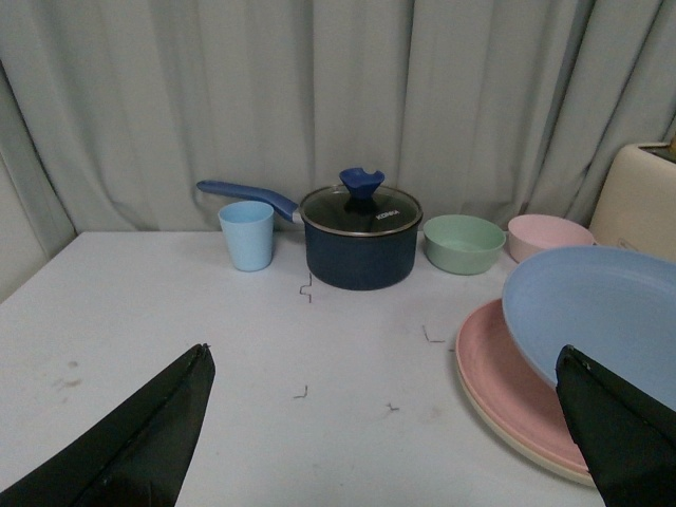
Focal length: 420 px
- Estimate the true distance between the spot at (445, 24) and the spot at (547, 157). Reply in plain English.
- The distance of the spot at (445, 24) from the spot at (547, 157) is about 257 mm.
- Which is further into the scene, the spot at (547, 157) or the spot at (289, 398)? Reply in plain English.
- As for the spot at (547, 157) and the spot at (289, 398), the farther away is the spot at (547, 157).
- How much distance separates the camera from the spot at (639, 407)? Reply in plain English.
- The depth at the spot at (639, 407) is 77 mm.
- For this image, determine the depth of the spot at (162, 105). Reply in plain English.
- The camera sees the spot at (162, 105) at a depth of 578 mm.
